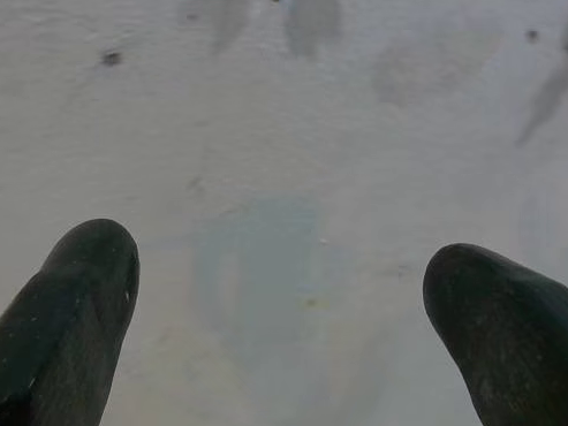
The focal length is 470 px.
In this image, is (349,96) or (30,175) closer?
(30,175)

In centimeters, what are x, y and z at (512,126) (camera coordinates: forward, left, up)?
(35.0, -16.5, 6.3)

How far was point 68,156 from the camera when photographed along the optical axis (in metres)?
0.26

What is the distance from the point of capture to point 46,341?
0.06m

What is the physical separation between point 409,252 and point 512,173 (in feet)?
0.33

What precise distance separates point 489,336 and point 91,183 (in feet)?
0.79

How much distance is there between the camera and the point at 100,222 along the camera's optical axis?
99mm

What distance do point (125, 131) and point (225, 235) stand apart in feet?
0.33

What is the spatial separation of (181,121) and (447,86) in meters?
0.17

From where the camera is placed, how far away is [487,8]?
0.29 m

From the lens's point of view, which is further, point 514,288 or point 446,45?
point 446,45

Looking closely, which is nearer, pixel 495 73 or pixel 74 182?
pixel 74 182

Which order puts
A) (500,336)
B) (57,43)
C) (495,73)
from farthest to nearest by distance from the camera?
(495,73)
(57,43)
(500,336)

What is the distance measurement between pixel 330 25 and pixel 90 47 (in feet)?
0.42

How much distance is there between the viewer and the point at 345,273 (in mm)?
383

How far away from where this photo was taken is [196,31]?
0.794 ft

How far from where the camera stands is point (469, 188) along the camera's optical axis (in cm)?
37.3

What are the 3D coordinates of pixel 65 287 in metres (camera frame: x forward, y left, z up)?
(0.071, 0.034, -0.012)

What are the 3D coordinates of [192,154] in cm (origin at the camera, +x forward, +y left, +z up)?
(28.0, 5.4, 3.5)

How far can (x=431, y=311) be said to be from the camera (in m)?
0.10

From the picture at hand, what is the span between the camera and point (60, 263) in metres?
0.08

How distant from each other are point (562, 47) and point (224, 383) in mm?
367

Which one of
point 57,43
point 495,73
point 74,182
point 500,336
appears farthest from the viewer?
point 495,73
